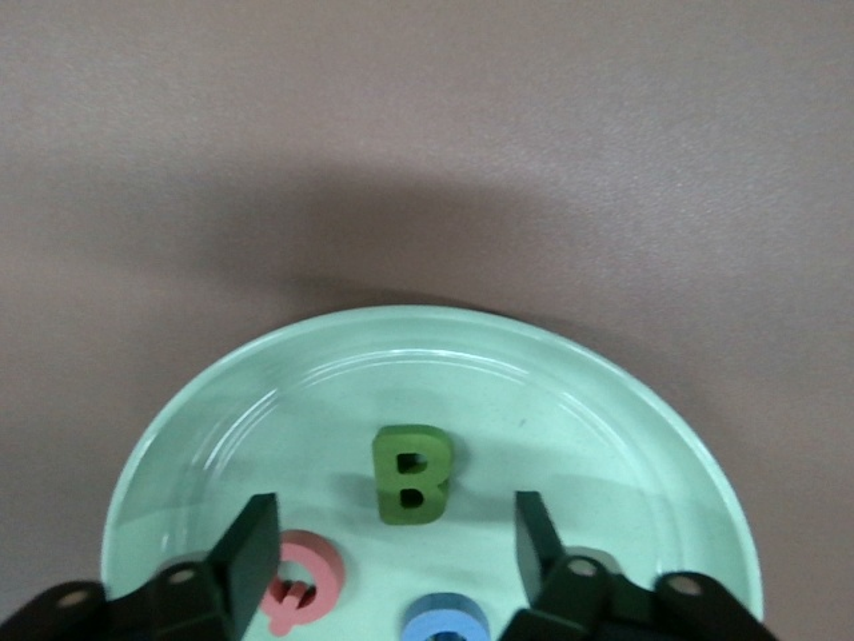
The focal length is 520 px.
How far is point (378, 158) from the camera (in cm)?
15.4
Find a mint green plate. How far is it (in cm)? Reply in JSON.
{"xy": [283, 417], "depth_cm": 16.6}
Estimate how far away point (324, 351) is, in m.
0.15
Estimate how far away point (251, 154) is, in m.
0.16
